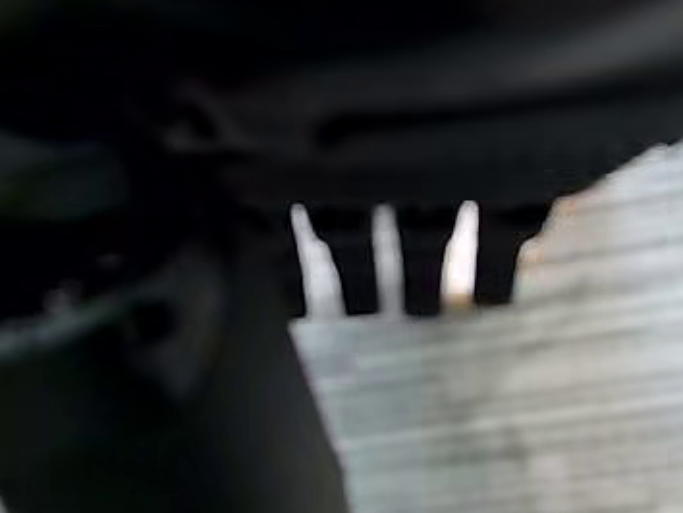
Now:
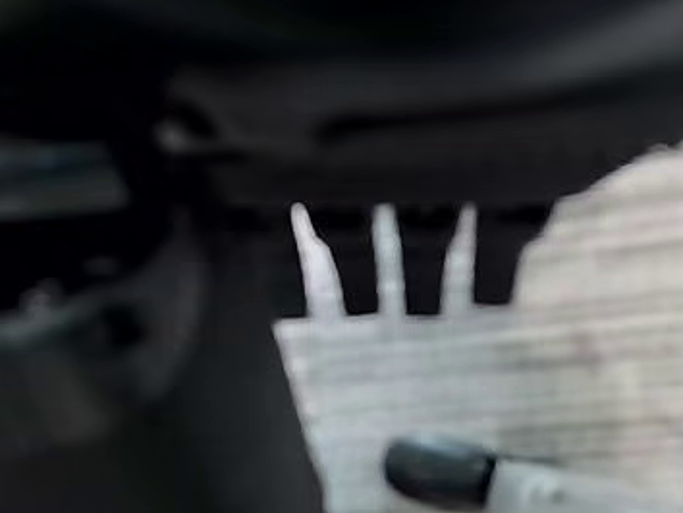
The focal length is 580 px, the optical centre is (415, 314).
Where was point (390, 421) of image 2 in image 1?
out of view
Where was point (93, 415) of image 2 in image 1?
on the gripper
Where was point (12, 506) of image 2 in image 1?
on the gripper
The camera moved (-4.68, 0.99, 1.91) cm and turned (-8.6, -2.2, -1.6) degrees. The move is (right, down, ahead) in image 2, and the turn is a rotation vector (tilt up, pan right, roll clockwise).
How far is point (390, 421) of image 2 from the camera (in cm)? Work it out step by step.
In image 1: out of view, so can't triangulate
Depth ≈ 57.9 cm
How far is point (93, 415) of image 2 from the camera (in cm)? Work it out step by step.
In image 1: it moves with the camera, so can't triangulate
Depth ≈ 6.3 cm
